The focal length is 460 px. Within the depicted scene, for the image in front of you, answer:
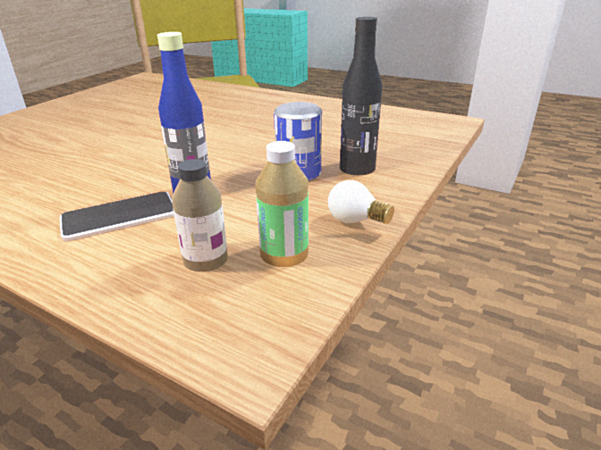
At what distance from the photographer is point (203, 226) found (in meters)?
0.505

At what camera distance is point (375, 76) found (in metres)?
0.679

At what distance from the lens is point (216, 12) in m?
1.767

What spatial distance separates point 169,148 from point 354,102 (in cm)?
28.0

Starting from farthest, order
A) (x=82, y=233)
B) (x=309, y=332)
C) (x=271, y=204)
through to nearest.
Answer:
1. (x=82, y=233)
2. (x=271, y=204)
3. (x=309, y=332)

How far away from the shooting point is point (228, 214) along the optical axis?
2.128ft

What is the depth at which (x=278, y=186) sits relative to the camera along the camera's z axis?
1.615 feet

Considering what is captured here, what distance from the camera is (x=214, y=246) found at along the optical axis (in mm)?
525

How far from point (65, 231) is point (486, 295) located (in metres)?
1.216

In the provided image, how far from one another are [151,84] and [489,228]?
1.277 m

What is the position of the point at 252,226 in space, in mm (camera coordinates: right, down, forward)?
(-65, 2, 622)

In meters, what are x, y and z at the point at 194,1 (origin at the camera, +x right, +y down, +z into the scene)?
(-0.402, -0.847, 1.727)

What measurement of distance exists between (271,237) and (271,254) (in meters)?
0.024

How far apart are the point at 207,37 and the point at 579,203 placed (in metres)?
1.618

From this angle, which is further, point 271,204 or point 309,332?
point 271,204

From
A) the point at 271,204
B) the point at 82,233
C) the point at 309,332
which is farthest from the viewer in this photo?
the point at 82,233

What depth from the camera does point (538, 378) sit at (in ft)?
3.792

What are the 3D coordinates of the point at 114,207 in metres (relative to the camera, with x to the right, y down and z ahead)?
(-0.269, -0.025, 0.653)

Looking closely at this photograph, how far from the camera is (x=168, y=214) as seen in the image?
25.13 inches

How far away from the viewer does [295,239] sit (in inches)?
20.76

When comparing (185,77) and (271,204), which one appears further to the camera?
(185,77)

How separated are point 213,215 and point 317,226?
0.165 m
